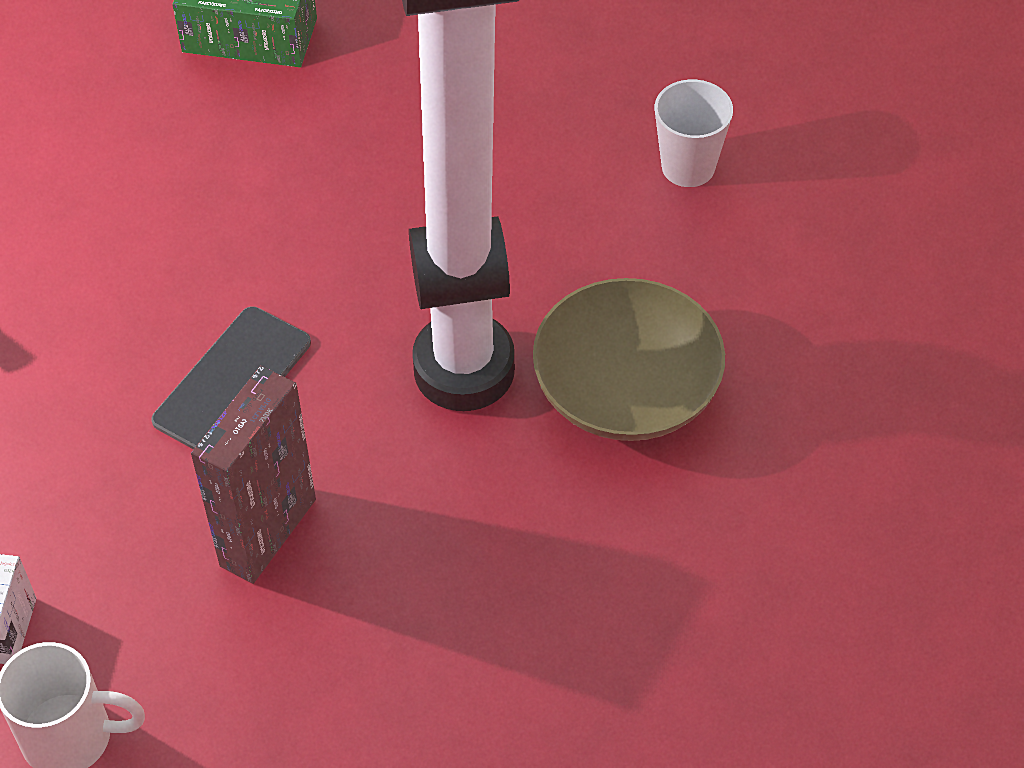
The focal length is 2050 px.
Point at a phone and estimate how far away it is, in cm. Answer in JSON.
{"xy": [229, 372], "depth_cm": 187.4}
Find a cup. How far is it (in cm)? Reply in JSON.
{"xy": [691, 130], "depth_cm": 201.5}
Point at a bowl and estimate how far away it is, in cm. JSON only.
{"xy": [628, 358], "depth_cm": 188.4}
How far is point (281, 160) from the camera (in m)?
2.030
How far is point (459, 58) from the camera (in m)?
1.428
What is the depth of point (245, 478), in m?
1.646
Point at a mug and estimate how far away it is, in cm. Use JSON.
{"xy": [50, 696], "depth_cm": 169.0}
